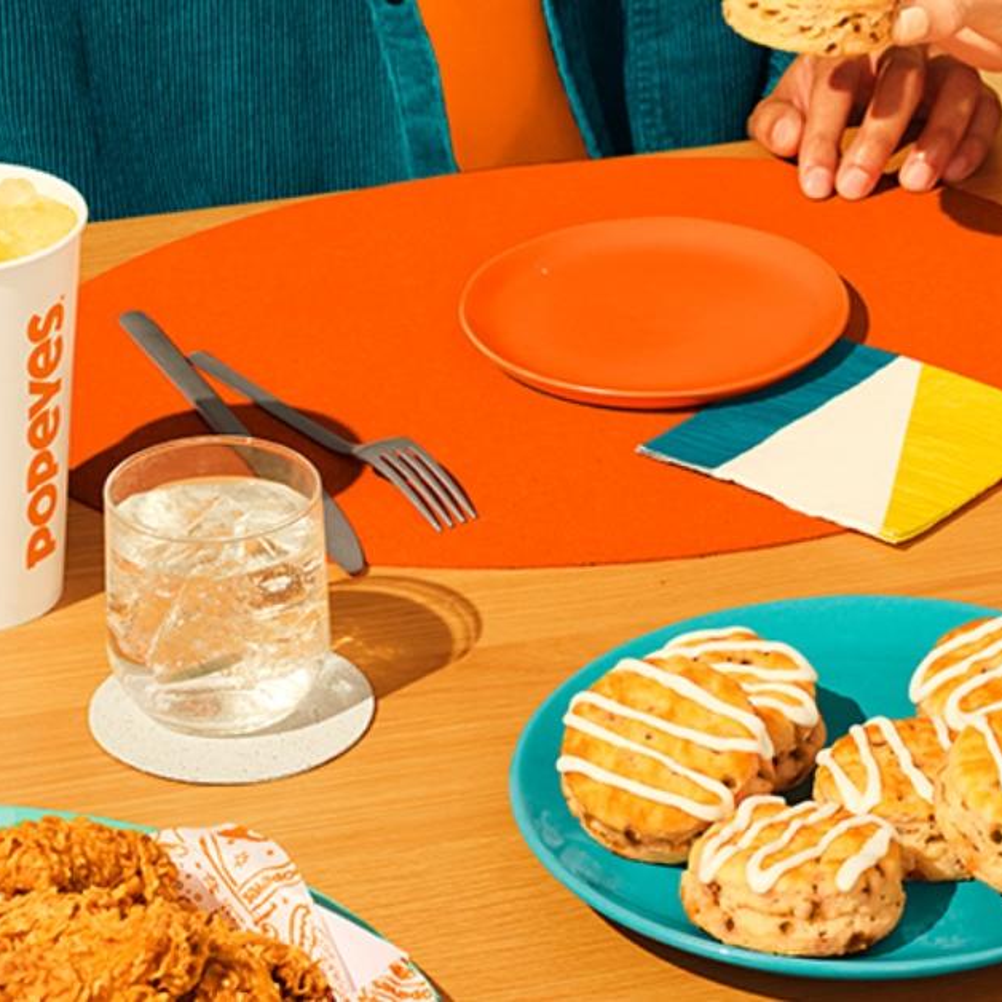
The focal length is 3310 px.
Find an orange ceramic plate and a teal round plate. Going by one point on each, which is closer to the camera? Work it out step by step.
Orange ceramic plate: at (654, 308), depth ≈ 134.1 cm
Teal round plate: at (844, 699), depth ≈ 108.9 cm
Depths: 108.9 < 134.1
Answer: teal round plate
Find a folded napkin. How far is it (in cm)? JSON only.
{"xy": [867, 441], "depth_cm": 125.5}
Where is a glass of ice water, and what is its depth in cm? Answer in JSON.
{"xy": [216, 581], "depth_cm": 107.3}
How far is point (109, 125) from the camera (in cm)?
168.2
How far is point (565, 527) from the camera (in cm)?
119.8
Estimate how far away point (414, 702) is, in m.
1.112
